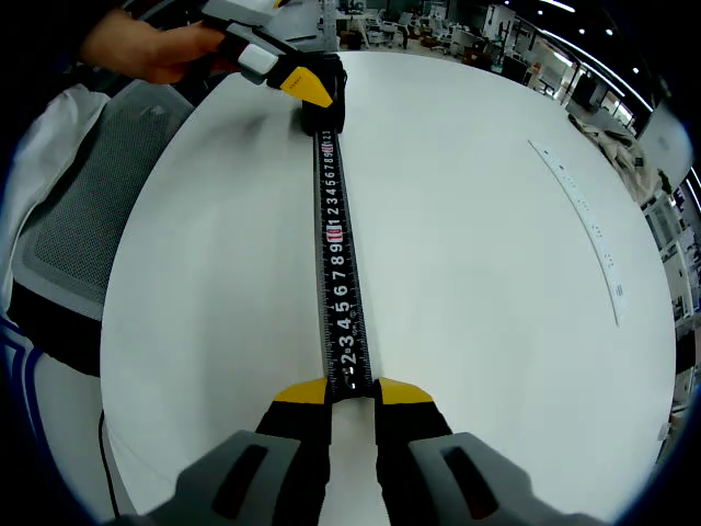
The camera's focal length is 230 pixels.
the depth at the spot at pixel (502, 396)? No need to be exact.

12cm

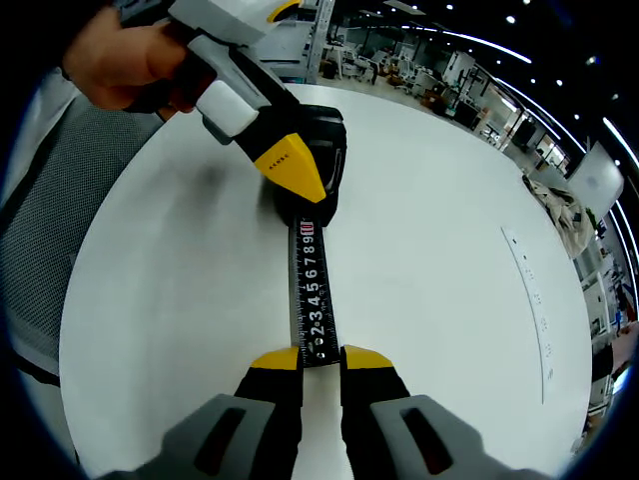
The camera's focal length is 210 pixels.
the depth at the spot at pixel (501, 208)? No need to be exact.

29cm

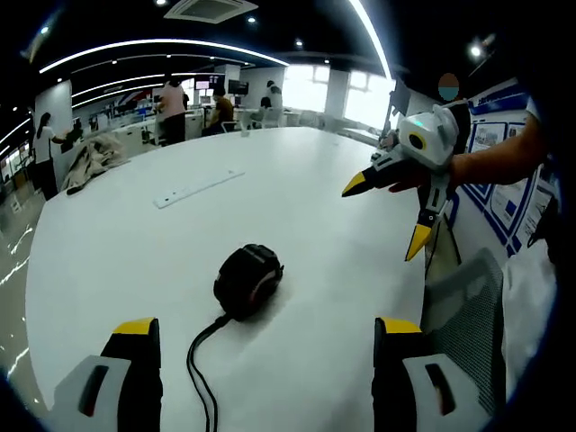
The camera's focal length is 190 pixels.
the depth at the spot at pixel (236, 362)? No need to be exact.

18cm

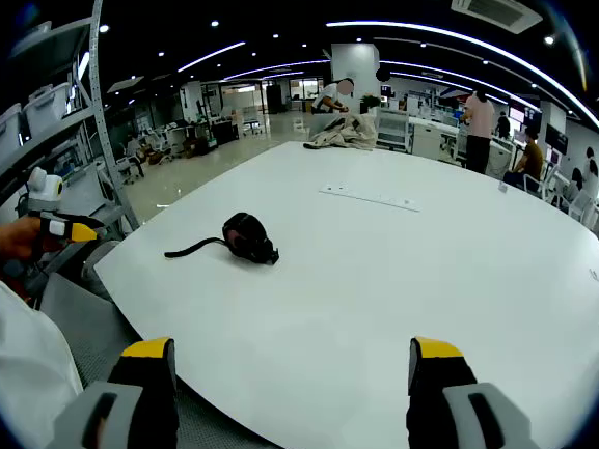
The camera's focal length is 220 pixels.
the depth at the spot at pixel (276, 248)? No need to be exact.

41cm

